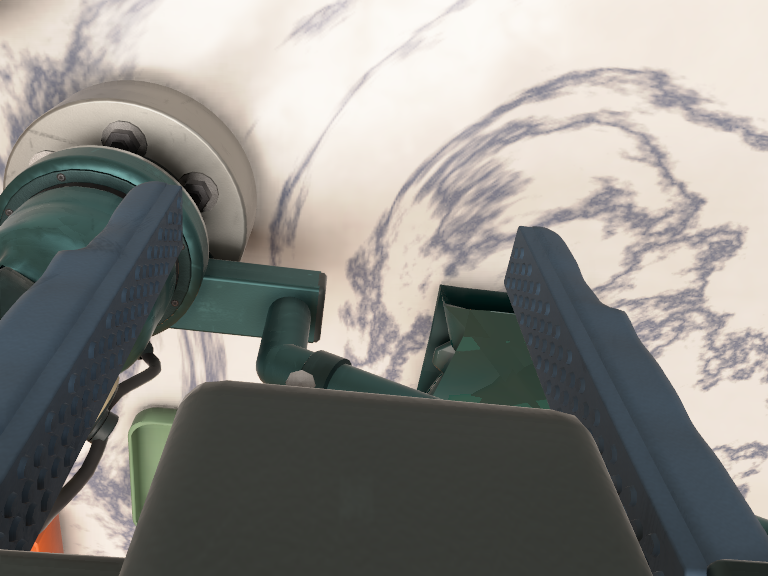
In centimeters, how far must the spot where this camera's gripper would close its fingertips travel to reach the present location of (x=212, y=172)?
26.3

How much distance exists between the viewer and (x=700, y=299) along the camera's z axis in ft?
1.686

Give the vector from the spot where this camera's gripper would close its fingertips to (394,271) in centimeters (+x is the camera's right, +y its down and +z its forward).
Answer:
(1.6, 0.1, 32.8)

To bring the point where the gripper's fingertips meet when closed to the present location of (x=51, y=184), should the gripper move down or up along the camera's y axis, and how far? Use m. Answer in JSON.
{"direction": "up", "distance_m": 0.041}

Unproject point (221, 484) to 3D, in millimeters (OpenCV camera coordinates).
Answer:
(-10, 12, 41)

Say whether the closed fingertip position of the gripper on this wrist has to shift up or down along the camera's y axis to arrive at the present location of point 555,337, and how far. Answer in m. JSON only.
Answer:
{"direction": "down", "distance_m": 0.022}

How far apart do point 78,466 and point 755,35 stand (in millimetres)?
603

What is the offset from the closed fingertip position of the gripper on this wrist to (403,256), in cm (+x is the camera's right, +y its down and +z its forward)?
(2.2, -1.0, 32.2)

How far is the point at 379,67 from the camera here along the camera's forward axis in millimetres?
424

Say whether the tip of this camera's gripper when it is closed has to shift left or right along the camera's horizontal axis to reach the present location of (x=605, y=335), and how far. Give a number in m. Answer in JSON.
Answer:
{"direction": "right", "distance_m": 0.049}

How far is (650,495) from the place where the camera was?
9.2 centimetres

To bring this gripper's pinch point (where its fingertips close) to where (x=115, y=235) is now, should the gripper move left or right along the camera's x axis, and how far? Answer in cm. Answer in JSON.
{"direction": "left", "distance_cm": 4.4}

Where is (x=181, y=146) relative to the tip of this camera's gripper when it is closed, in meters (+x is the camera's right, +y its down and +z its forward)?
(-0.111, -0.070, 0.231)

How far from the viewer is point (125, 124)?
15.33 inches

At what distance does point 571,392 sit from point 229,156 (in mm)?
335

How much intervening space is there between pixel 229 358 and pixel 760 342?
41.8 cm

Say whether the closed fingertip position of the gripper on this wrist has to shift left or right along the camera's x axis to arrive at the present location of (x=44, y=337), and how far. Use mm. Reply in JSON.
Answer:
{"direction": "left", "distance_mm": 42}

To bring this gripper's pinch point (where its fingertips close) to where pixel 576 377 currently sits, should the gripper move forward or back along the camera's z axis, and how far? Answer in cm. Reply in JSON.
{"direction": "back", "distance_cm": 4.7}

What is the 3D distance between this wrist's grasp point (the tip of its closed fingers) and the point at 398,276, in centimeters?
33.0

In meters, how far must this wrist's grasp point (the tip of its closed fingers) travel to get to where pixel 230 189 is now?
0.263
